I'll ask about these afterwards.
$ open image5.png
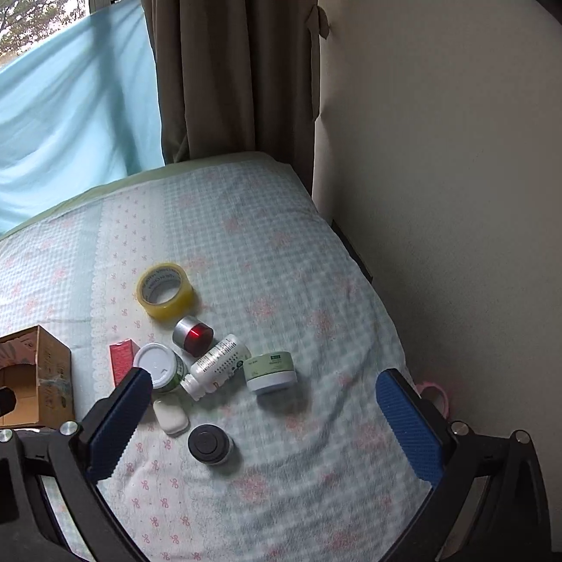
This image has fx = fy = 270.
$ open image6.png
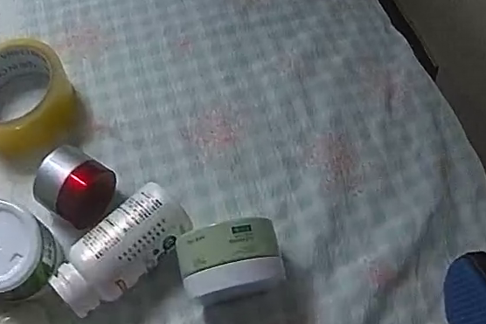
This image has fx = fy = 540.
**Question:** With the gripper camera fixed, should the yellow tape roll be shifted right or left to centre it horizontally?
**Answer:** right

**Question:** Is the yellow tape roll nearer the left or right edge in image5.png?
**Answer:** left

